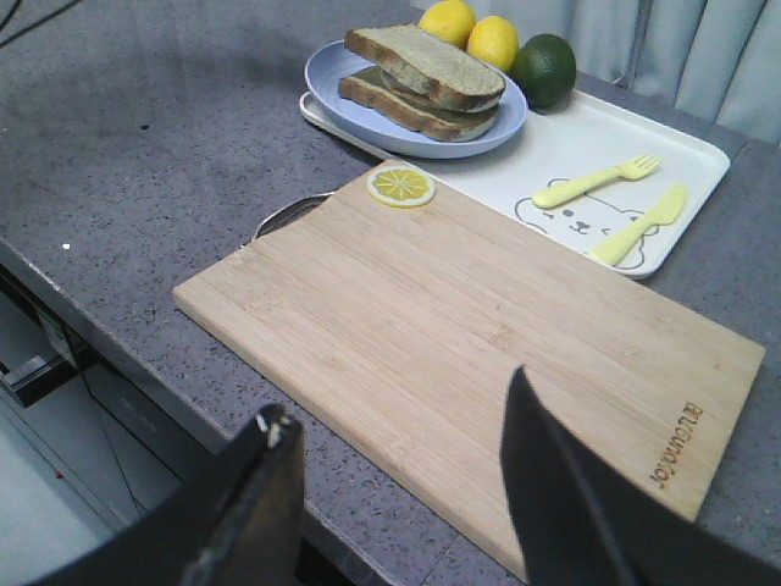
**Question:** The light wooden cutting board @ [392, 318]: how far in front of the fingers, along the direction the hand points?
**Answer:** ~26.6 centimetres

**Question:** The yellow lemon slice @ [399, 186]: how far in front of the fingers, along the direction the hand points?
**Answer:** ~39.8 centimetres

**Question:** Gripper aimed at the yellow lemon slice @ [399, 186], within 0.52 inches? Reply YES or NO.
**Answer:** NO

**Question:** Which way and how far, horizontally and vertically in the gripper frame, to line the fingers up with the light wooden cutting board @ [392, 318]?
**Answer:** 0.1 centimetres to the left, 9.3 centimetres down

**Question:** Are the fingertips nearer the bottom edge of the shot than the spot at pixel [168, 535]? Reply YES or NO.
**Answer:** NO

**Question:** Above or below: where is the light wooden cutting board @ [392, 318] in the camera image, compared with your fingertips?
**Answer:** above

